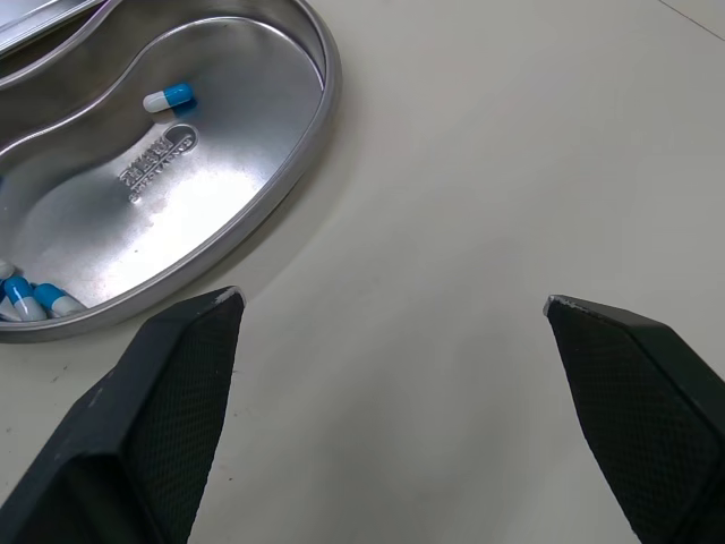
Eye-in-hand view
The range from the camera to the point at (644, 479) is 68 mm.
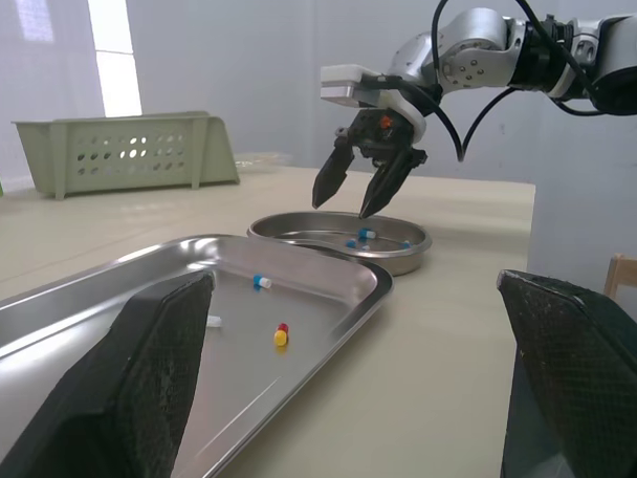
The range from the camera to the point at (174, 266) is 369 mm.
